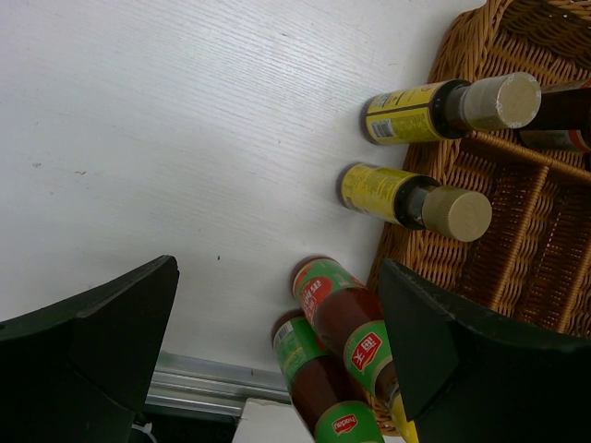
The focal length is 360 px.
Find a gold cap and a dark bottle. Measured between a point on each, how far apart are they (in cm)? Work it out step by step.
Gold cap: at (456, 212), depth ≈ 18.9 cm
Dark bottle: at (446, 110), depth ≈ 21.9 cm
Gap across the image ≈ 6.4 cm
Depth gap = 21.9 − 18.9 = 3.0 cm
Total distance = √(gap across the image² + depth gap²) = √(6.4² + 3.0²) = 7.1 cm
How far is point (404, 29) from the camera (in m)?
0.314
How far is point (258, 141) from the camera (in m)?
0.306
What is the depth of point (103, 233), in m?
0.294
